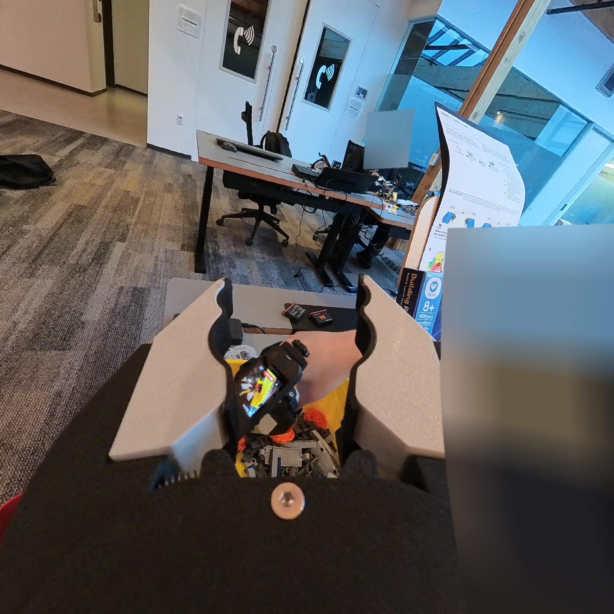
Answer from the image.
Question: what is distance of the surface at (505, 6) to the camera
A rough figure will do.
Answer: The distance from the camera to the surface at (505, 6) is 3.5 metres.

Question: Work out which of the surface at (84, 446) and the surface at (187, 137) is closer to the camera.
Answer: Out of the surface at (84, 446) and the surface at (187, 137), closest to the camera is the surface at (84, 446).

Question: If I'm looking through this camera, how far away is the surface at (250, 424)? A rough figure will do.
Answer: Seen from the camera, the surface at (250, 424) lies at a depth of 0.3 metres.

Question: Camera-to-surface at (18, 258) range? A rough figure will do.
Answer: Looking through the camera, the surface at (18, 258) is about 1.5 metres away.

